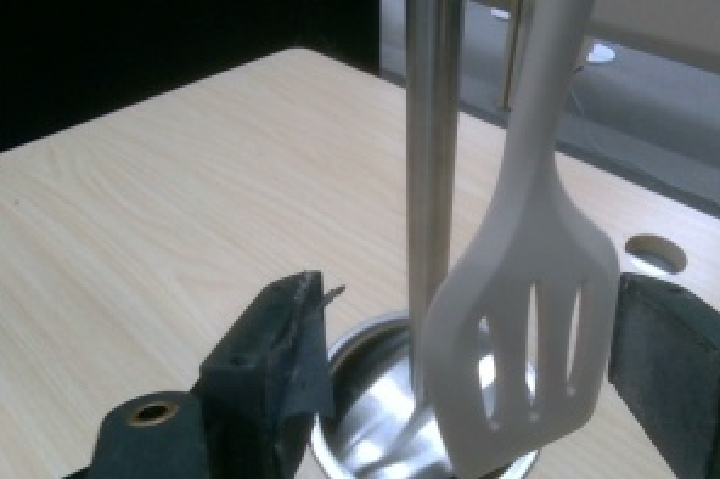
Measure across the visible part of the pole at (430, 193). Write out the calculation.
True size: about 1.6 cm
Edge pixels: (407, 193), (451, 193)
Size in pixels = 451 - 407 = 44 px
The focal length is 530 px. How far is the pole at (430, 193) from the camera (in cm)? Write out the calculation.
Distance = focal length * true size / size in pixels = 530 * 1.6 / 44 = 19.3 cm
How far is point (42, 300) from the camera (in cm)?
37.5
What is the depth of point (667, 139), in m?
2.194
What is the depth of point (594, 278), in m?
0.153
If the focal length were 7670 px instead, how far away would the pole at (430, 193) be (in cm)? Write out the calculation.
Distance = focal length * true size / size in pixels = 7670 * 1.6 / 44 = 278.9 cm
